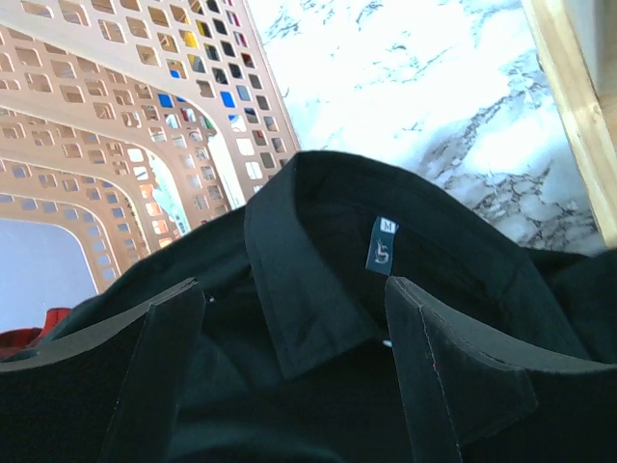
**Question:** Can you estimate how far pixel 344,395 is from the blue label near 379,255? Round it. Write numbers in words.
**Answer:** nine centimetres

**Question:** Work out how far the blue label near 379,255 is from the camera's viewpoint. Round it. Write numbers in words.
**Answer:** twenty-four centimetres

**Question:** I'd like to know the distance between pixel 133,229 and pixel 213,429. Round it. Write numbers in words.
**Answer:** thirty-five centimetres

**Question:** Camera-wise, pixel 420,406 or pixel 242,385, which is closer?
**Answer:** pixel 420,406

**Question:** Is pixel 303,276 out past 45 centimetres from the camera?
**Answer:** no

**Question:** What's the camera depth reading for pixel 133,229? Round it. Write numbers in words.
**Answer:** forty-seven centimetres

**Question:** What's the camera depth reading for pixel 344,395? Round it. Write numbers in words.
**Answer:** twenty centimetres

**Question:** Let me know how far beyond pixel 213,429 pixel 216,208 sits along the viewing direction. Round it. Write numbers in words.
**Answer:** twenty centimetres

